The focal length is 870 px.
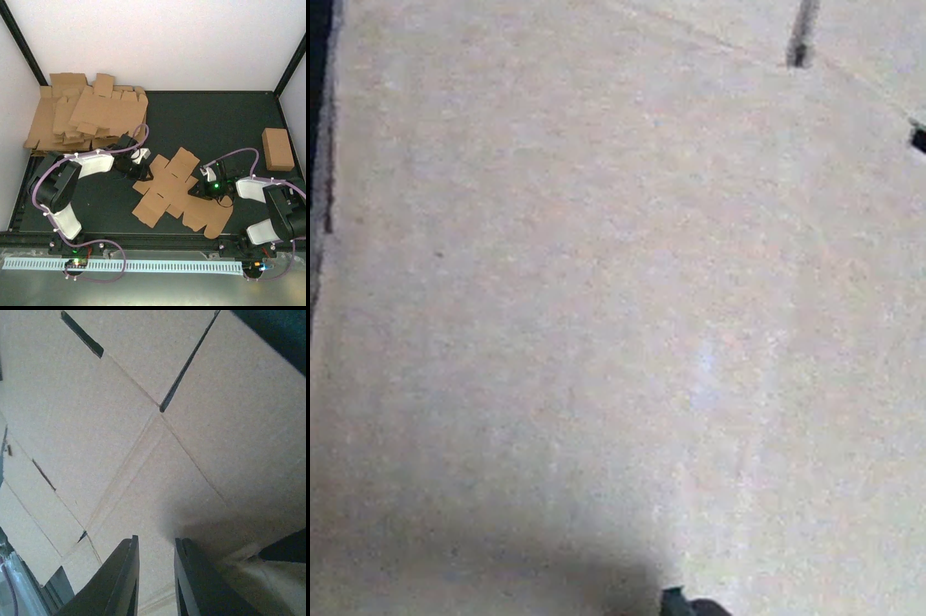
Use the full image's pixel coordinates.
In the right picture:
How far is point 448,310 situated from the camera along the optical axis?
0.266ft

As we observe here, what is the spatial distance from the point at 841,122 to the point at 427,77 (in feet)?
0.237

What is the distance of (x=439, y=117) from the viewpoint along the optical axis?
3.16 inches

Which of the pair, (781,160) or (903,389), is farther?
(903,389)

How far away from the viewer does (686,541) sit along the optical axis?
10.9cm

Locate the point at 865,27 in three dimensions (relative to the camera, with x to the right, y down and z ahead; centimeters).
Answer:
(3.5, -4.1, 13.6)

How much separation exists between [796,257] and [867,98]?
0.030 metres

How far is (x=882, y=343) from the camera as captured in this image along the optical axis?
0.490 ft

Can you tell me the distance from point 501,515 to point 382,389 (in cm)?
1.9

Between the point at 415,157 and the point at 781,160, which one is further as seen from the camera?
the point at 781,160

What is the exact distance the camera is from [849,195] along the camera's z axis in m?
0.136

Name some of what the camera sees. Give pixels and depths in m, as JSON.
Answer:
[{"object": "cardboard", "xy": [637, 294], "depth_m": 0.100}]

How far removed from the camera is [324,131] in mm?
74

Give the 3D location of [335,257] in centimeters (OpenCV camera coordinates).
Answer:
(-2.5, -0.4, 7.3)

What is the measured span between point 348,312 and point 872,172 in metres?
0.093

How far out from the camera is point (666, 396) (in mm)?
105

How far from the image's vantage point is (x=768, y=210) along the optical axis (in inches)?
4.70

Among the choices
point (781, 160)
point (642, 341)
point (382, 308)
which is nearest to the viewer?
point (382, 308)
